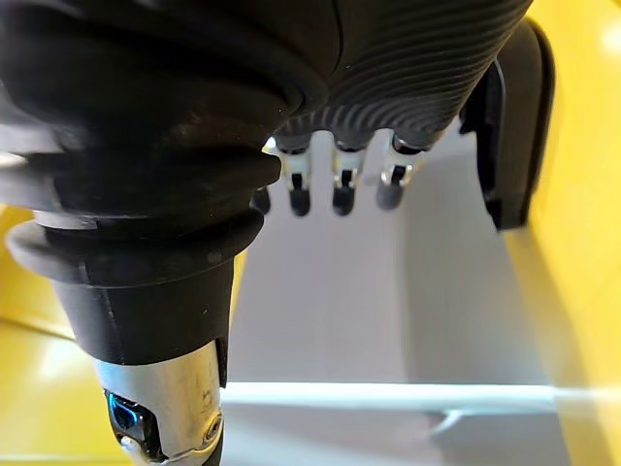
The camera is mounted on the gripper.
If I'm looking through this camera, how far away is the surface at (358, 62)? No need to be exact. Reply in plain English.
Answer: Roughly 0.07 m.
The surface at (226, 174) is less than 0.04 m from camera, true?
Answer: no
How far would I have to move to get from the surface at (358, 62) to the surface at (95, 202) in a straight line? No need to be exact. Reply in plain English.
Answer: About 0.06 m.
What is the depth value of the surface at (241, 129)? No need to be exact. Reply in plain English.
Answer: Maybe 0.06 m.
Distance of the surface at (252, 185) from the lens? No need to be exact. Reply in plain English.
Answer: About 0.07 m from the camera.
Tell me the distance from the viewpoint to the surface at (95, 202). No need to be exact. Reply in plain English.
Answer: The depth is 0.05 m.
